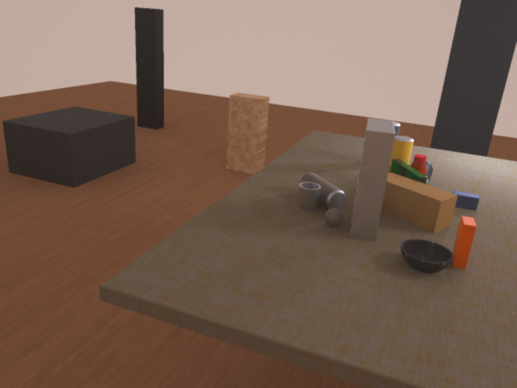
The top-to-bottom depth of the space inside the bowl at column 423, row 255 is 2.4 cm.
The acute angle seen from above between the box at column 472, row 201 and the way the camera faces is 72°.
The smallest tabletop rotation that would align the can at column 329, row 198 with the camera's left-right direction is 66°.
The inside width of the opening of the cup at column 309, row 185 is 4.2 cm.
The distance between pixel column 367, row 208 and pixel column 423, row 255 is 13.5 cm.
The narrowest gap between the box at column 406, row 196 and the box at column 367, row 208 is 4.4 cm.
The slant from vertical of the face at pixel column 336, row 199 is 0°.
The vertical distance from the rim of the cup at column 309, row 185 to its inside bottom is 5.2 cm.
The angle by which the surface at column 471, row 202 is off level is 90°.
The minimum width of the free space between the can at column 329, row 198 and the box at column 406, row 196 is 7.4 cm.
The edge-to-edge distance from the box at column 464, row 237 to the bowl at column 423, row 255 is 1.0 cm.
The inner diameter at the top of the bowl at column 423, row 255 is 8.5 cm.
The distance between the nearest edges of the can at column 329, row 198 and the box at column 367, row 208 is 2.3 cm.
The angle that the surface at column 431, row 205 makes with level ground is 90°.
